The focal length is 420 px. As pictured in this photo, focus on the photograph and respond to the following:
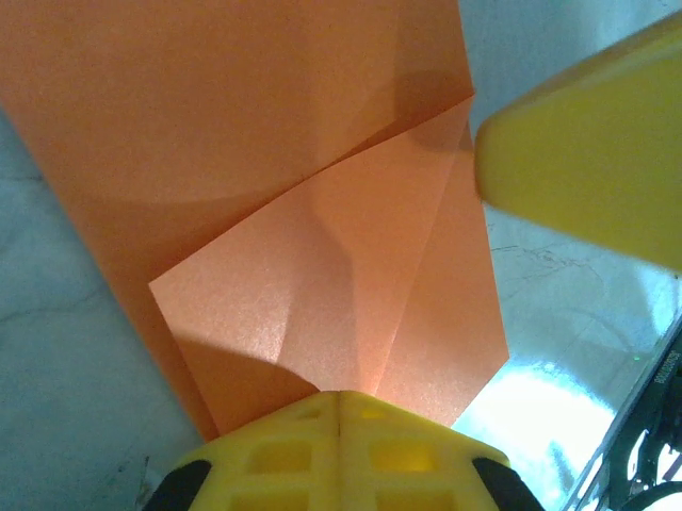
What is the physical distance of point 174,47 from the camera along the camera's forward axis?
0.061 meters

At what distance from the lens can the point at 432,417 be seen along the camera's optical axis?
12.2cm

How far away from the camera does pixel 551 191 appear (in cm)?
6.7

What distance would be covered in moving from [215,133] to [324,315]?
0.136 ft

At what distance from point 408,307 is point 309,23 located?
6.7cm

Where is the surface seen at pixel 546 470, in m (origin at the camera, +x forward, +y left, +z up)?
(0.192, -0.098, -0.099)

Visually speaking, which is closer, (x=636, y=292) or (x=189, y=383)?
(x=189, y=383)

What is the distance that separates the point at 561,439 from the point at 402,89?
18.9cm

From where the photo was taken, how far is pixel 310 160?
80 millimetres

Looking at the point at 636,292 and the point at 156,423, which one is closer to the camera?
the point at 156,423

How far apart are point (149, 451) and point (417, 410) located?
0.073m

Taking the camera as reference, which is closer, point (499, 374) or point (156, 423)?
point (156, 423)

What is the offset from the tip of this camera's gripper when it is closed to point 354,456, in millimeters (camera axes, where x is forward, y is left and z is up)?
(-29, -2, 5)

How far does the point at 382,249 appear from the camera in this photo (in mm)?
95

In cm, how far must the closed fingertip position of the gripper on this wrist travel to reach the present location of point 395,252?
3.9

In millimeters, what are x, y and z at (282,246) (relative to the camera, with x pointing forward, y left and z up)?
(78, 10, 2)

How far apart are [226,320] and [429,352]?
64 millimetres

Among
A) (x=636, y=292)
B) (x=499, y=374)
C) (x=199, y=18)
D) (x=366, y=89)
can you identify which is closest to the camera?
(x=199, y=18)

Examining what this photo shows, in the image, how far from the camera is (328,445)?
6.7cm

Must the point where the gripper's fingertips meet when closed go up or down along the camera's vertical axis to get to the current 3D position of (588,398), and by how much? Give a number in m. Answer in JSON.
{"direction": "down", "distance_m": 0.039}

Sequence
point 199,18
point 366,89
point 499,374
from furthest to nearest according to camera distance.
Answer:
1. point 499,374
2. point 366,89
3. point 199,18

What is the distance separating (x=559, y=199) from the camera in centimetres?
6.6

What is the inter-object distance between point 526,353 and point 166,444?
13.5cm

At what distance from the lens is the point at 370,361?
0.100 metres

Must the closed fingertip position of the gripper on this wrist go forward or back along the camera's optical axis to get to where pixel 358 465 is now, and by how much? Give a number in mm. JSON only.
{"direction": "back", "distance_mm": 31}

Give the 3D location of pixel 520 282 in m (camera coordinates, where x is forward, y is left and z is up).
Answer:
(0.145, -0.065, -0.009)

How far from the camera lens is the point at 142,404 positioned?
0.067 metres
